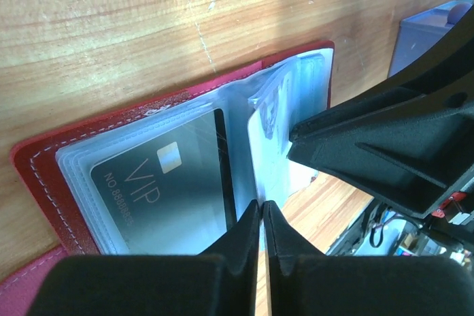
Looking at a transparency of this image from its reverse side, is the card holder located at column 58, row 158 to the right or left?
right
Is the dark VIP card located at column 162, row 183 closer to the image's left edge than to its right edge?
yes
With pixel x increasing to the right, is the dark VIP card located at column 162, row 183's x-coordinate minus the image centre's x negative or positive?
negative
